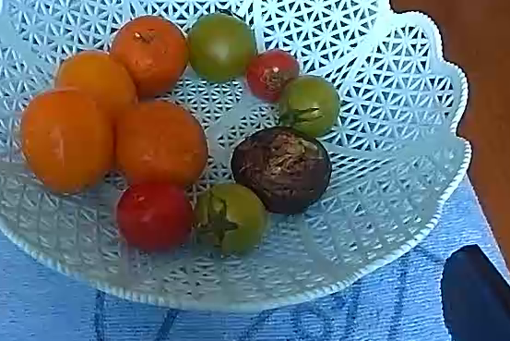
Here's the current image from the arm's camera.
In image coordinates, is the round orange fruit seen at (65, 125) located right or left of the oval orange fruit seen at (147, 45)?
left
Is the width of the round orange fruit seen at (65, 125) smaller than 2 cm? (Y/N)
N
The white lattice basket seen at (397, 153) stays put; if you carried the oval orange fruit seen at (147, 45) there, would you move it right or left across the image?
right
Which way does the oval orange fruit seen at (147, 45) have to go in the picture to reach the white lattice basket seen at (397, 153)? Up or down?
down
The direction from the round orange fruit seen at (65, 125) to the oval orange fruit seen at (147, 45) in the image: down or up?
up
